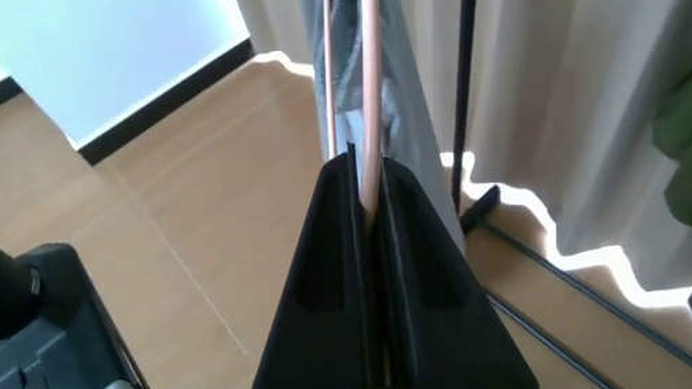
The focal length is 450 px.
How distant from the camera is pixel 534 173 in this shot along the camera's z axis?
1196mm

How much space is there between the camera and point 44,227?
1598 millimetres

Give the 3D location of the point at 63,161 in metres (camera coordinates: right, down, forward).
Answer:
(-1.166, -0.136, 1.794)

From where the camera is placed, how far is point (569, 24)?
32.42 inches

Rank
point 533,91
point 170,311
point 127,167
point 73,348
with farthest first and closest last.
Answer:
point 127,167
point 170,311
point 533,91
point 73,348

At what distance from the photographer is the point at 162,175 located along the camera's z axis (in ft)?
5.403

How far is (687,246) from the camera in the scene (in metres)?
0.883

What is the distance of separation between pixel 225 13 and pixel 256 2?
208 millimetres

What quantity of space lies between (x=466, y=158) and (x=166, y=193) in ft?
3.408

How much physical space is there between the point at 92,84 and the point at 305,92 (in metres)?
0.793

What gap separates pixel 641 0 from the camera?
59.1 centimetres

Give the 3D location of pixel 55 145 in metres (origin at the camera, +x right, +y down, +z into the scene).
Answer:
(-1.254, -0.213, 1.872)

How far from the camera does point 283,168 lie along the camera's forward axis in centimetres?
155.0

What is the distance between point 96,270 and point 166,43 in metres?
0.898

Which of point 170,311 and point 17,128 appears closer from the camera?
point 170,311

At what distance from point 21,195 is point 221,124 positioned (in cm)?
85.2

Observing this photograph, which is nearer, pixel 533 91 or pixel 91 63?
pixel 533 91

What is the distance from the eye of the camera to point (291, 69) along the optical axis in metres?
1.856

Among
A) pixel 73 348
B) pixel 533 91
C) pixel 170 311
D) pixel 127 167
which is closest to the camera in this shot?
pixel 73 348

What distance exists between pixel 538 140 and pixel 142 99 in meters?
1.494

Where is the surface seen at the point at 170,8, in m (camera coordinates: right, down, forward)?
(-0.662, -0.700, 1.652)

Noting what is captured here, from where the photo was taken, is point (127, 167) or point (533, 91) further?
point (127, 167)

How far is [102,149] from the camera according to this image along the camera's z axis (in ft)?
5.763
